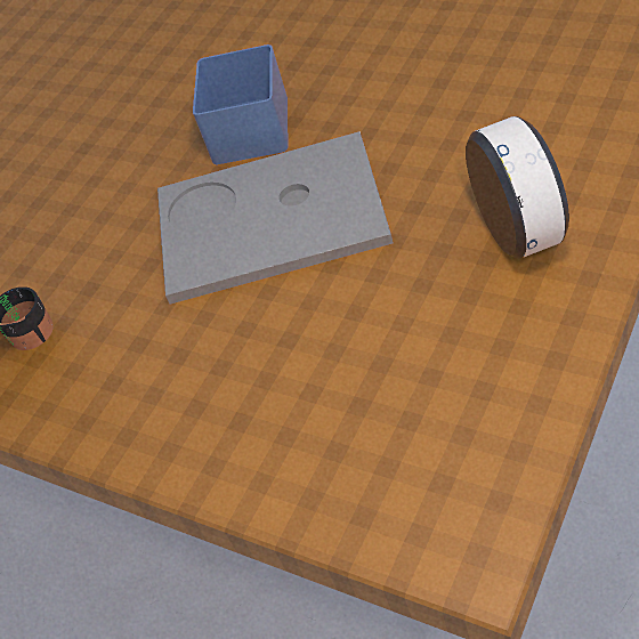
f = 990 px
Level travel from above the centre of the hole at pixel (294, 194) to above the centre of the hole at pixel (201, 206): 7.0 cm
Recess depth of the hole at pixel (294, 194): 0.6 cm
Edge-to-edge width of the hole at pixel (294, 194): 2.3 cm
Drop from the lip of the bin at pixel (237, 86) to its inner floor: 4.8 cm
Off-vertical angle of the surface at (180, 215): 90 degrees
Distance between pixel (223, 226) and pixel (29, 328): 15.2 cm
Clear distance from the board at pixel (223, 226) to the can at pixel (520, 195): 6.1 cm
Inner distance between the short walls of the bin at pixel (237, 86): 6.9 cm
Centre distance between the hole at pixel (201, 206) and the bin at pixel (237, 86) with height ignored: 9.8 cm
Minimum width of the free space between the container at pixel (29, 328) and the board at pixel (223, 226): 8.5 cm
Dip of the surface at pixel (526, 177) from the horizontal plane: 40 degrees
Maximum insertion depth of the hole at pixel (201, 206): 0.3 cm
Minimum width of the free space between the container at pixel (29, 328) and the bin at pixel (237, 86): 17.6 cm
